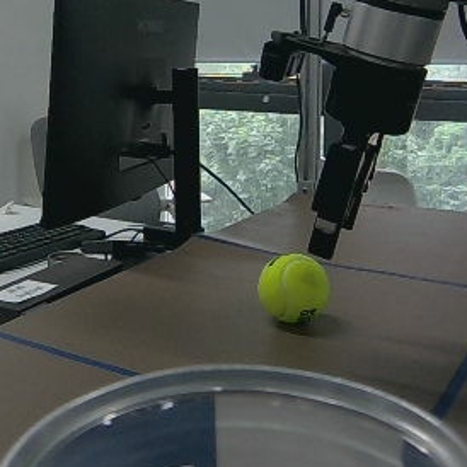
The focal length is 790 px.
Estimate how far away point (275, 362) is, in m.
0.69
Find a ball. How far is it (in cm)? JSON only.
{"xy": [292, 287], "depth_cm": 75.8}
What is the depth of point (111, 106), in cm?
111.9
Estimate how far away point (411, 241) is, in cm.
108.3
